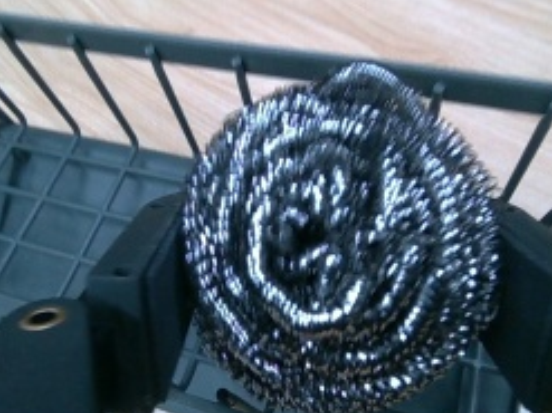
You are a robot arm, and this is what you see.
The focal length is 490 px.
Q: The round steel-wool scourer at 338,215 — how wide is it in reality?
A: About 5.0 cm
